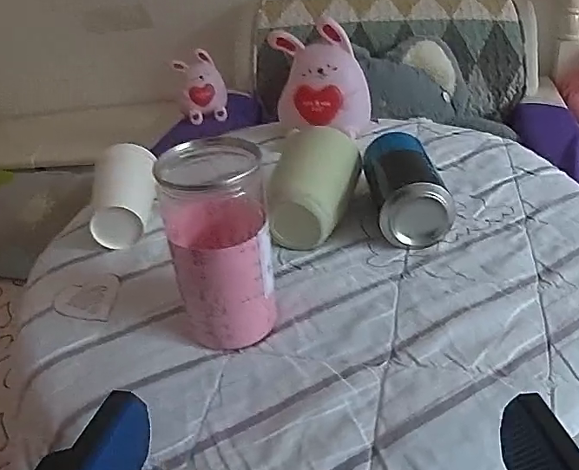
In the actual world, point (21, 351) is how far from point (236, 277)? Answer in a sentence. It's about 20.8 cm.
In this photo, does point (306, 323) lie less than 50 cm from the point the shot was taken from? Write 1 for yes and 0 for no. 1
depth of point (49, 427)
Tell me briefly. 33.8 cm or so.
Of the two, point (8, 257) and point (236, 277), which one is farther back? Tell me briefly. Farther: point (8, 257)
